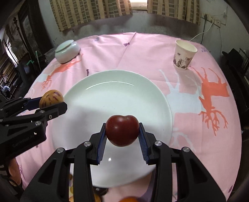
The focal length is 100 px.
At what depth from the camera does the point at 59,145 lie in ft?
0.51

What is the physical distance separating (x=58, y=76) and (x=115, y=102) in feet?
0.99

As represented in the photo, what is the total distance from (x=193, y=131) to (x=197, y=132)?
1.0cm

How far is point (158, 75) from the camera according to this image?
252 mm

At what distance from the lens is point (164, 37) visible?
37.5 centimetres

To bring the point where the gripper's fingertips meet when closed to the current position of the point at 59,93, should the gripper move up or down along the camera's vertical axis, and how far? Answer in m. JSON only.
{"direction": "up", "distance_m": 0.049}

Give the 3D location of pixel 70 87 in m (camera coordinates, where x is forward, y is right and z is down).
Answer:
(0.274, -0.171, -0.046)

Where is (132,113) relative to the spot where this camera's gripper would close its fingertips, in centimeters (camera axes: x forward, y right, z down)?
(6.8, 1.7, -1.2)

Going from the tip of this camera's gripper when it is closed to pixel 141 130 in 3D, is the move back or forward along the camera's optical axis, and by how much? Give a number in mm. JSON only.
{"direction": "back", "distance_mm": 27}

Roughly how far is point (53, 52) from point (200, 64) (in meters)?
1.24

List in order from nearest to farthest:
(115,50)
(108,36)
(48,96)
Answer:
(48,96), (115,50), (108,36)

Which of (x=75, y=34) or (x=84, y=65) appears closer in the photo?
(x=84, y=65)

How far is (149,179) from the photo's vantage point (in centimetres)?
12.8

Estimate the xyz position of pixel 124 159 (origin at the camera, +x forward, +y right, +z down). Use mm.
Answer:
(151, 2, 105)

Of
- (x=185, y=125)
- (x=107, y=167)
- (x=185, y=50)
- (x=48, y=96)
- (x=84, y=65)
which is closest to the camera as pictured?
(x=48, y=96)

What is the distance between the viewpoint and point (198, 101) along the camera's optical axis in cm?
18.4

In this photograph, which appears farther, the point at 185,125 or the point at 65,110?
the point at 185,125

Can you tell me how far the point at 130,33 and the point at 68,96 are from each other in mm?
453

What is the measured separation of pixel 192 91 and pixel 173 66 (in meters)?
0.10

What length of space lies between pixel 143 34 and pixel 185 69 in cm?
32.6

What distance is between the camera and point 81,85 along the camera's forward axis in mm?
232

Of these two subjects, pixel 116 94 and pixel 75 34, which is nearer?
pixel 116 94

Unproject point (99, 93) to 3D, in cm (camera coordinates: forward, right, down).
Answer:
(23.3, -5.7, -1.9)

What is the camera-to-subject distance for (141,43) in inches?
14.11

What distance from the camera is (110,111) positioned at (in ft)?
0.68

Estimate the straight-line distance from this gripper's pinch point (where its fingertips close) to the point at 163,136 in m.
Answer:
0.07

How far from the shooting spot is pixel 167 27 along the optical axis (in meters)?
0.64
